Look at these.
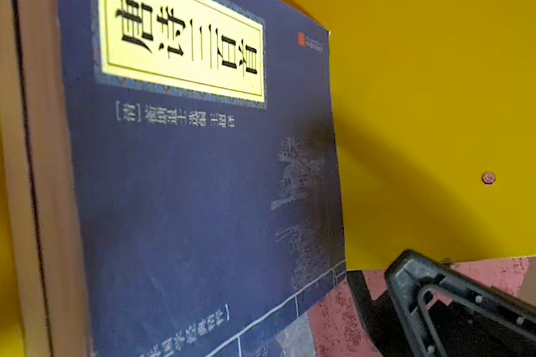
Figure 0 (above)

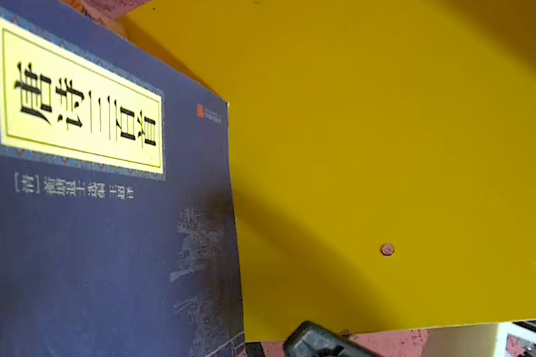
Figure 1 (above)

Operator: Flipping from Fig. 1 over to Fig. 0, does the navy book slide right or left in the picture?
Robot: Right.
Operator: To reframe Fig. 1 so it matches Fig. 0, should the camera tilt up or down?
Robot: Down.
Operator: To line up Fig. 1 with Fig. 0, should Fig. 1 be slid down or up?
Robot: Up.
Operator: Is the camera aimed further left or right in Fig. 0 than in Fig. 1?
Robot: Left.
